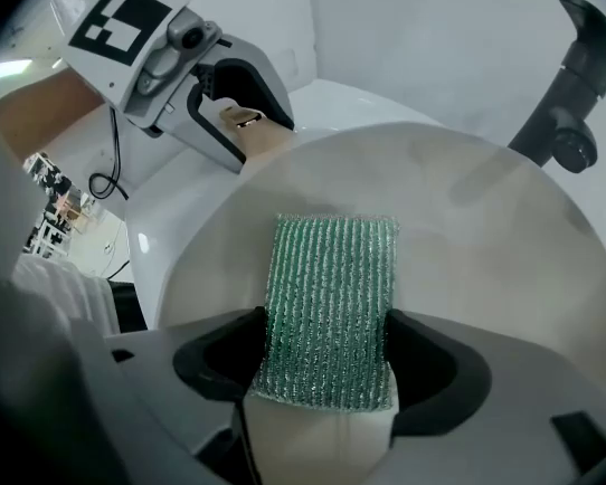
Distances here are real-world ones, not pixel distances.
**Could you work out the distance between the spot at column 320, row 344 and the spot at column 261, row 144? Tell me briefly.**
About 0.164 m.

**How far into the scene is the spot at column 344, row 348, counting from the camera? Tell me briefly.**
0.079 m from the camera.

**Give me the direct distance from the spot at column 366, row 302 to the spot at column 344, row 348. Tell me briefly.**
Looks like 0.027 m.

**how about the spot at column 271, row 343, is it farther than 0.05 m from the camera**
yep

